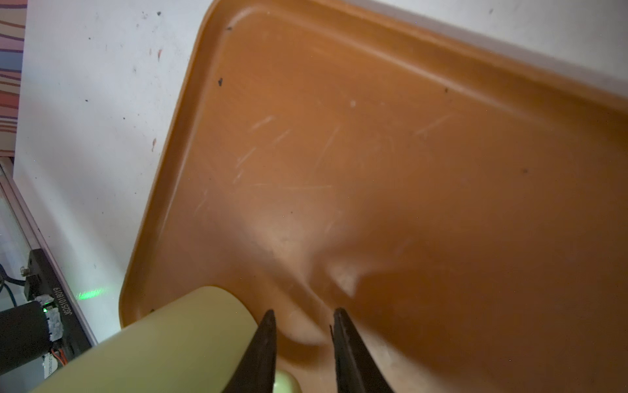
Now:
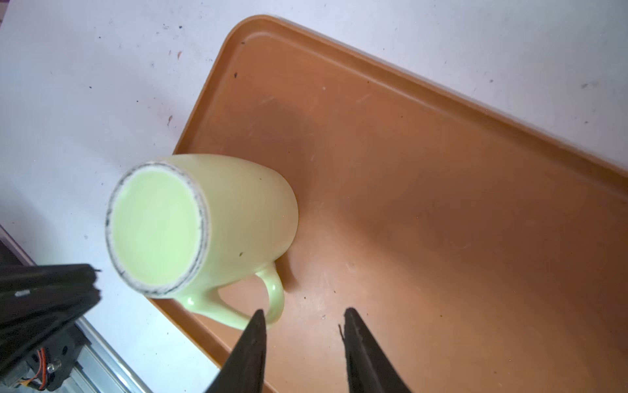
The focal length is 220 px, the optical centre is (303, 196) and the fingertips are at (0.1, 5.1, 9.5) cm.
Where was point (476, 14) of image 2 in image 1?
out of view
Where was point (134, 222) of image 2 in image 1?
out of view
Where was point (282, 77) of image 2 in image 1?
[283, 84]
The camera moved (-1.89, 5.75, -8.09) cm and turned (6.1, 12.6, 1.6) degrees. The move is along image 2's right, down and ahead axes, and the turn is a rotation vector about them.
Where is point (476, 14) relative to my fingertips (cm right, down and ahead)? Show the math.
In image 1: out of view, so can't triangulate
Depth ≈ 16.5 cm
Right of the camera ≈ 13.1 cm
Down from the camera ≈ -12.7 cm
From the fingertips = (right, down, depth) − fingertips = (13.1, -12.7, 16.5) − (0.1, 5.1, 9.5) = (13.0, -17.8, 7.0) cm
Would the fingertips close on that exact spot? no
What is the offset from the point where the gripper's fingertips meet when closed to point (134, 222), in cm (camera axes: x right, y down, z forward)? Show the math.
In image 1: out of view, so can't triangulate
Depth ≈ 10.8 cm
Right of the camera = (x − centre x) × depth / focal length = (134 − 303) × 10.8 / 220 = -8.3 cm
Down from the camera = (y − centre y) × depth / focal length = (222 − 196) × 10.8 / 220 = 1.3 cm
From the fingertips = (right, down, depth) − fingertips = (-8.3, 1.3, 10.8) − (0.1, 5.1, 9.5) = (-8.4, -3.8, 1.3) cm
Would the fingertips close on that exact spot? no
